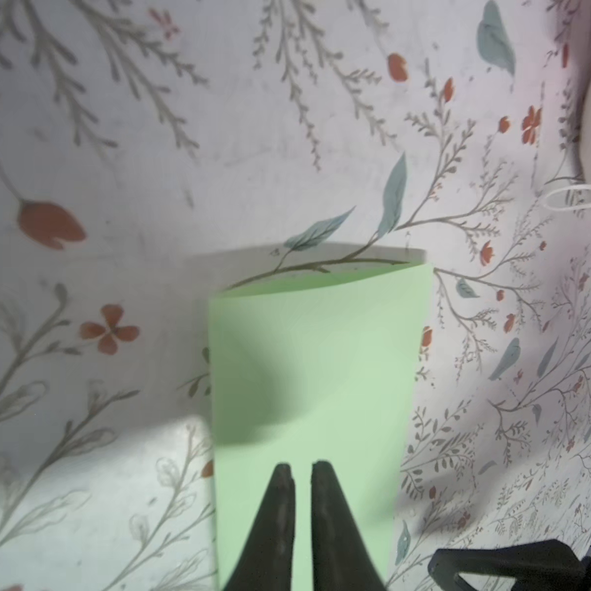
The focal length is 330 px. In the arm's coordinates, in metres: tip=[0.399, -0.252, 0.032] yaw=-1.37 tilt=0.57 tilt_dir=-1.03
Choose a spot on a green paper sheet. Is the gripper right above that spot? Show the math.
Green paper sheet: at (312, 339)
Going straight down, the gripper lands at: (262, 426)
Gap right in the image ≈ 0.020 m
Gap up in the image ≈ 0.028 m
Image right, in the arm's axes = (cos(yaw), sin(yaw)) = (cos(-1.37), sin(-1.37)) = (0.199, -0.980)
Image up, in the arm's axes = (-sin(yaw), cos(yaw)) = (0.980, 0.199)
Move = gap right × image right + gap up × image up = 0.020 × (0.199, -0.980) + 0.028 × (0.980, 0.199) = (0.031, -0.014) m
Goal = tip + move = (0.399, -0.252) + (0.031, -0.014) = (0.430, -0.266) m
Distance to move = √(0.031² + (-0.014)²) = 0.034 m
Lined up (within 0.02 m)? 0.034 ≥ 0.02, so no
